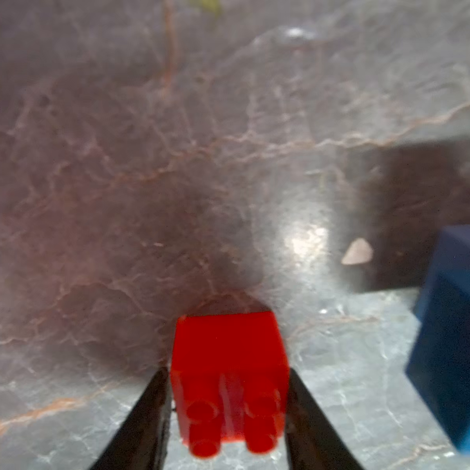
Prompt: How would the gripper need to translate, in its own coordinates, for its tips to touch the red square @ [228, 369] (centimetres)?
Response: right: 0.1 centimetres, then up: 2.6 centimetres, then back: 1.4 centimetres

